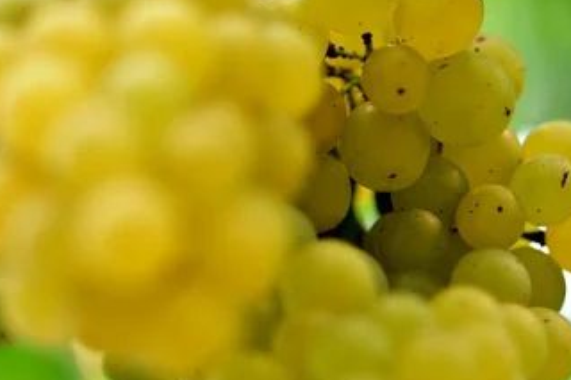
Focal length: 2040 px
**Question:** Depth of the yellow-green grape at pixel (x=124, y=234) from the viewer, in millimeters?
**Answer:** That's 230 millimeters.

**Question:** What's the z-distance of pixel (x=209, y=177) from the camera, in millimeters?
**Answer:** 238 millimeters.

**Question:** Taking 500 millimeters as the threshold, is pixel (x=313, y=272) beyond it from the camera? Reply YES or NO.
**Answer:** NO

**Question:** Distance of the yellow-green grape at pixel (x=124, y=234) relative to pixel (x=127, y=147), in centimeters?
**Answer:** About 1.1 centimeters apart.

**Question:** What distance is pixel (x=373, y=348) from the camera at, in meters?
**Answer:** Close to 0.267 meters.

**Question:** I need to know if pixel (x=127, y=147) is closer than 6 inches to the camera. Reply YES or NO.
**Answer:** NO

